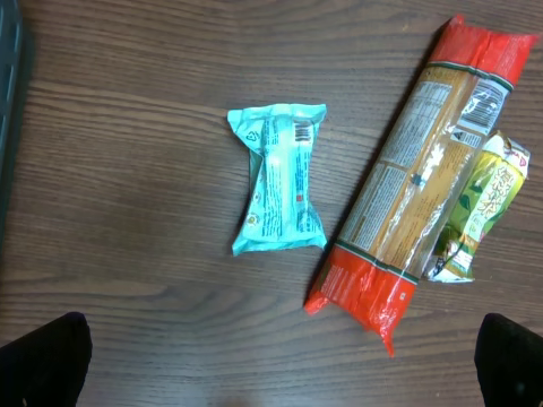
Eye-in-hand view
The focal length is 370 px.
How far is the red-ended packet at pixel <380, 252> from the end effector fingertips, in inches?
8.7 in, roughly.

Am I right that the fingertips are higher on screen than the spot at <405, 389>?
Yes.

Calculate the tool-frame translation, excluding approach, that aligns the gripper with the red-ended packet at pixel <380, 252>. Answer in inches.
The gripper should go 3.3 in right and 3.7 in down.

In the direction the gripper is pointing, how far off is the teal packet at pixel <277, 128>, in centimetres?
Estimated 22.8 cm.

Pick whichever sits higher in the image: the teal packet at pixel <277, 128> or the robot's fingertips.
In the image, the teal packet at pixel <277, 128> appears higher than the robot's fingertips.

